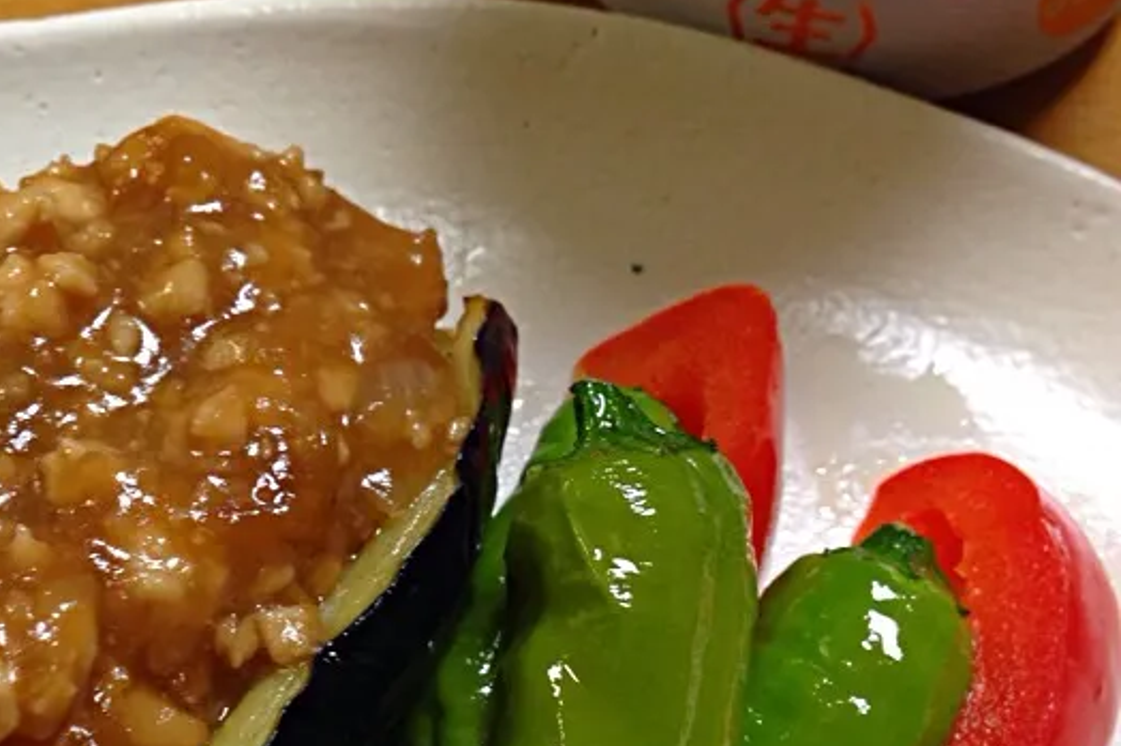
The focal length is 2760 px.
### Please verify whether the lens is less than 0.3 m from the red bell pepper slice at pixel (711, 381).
yes

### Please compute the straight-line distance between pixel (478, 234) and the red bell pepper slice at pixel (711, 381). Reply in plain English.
The direct distance between pixel (478, 234) and the red bell pepper slice at pixel (711, 381) works out to 2.8 cm.

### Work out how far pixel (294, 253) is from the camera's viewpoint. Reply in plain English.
Along the camera's viewing axis, pixel (294, 253) is 21.9 cm out.

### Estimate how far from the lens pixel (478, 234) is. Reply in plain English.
The distance between the lens and pixel (478, 234) is 25.5 cm.

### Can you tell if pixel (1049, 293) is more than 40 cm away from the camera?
no

